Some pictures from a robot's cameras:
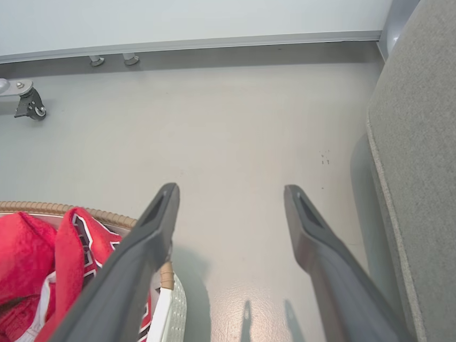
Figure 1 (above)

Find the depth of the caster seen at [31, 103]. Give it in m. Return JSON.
{"result_m": 0.534}

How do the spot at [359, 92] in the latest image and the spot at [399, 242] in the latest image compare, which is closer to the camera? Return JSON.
{"result": "spot at [399, 242] in the latest image"}

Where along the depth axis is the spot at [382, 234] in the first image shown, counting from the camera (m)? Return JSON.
{"result_m": 0.355}

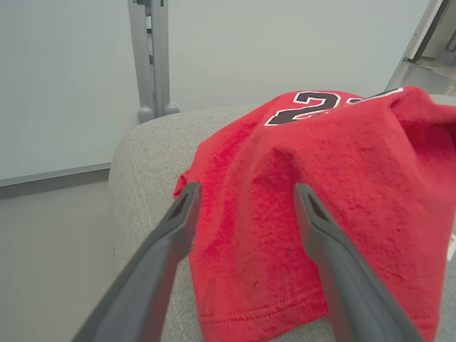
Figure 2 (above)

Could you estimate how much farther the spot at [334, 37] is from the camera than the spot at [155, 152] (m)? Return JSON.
{"result_m": 0.415}

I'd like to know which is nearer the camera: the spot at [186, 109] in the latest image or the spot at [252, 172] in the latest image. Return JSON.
{"result": "spot at [252, 172] in the latest image"}

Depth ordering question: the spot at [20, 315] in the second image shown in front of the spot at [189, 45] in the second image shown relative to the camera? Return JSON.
{"result": true}

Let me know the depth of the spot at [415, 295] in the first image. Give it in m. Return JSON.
{"result_m": 0.210}

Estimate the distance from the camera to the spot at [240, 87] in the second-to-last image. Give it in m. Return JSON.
{"result_m": 0.550}

